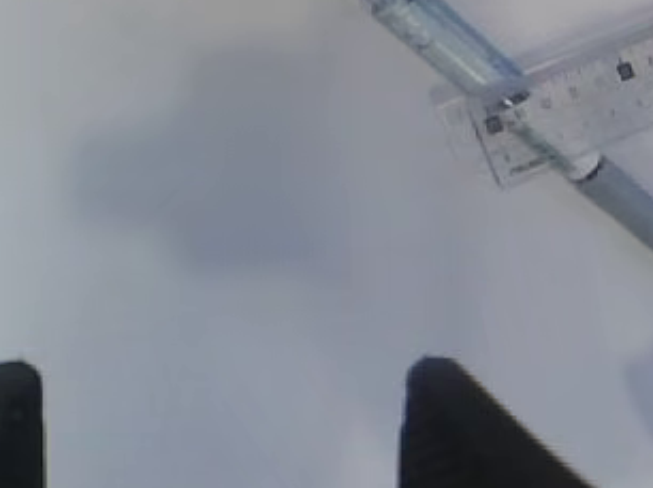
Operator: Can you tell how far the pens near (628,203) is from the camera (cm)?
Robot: approx. 33.9 cm
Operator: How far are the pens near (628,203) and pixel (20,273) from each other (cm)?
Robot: approx. 18.7 cm
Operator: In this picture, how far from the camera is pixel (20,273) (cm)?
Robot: approx. 28.0 cm
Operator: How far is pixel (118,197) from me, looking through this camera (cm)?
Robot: approx. 29.1 cm
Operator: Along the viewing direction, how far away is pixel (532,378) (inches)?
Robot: approx. 13.1 in
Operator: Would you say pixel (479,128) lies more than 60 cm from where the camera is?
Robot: no
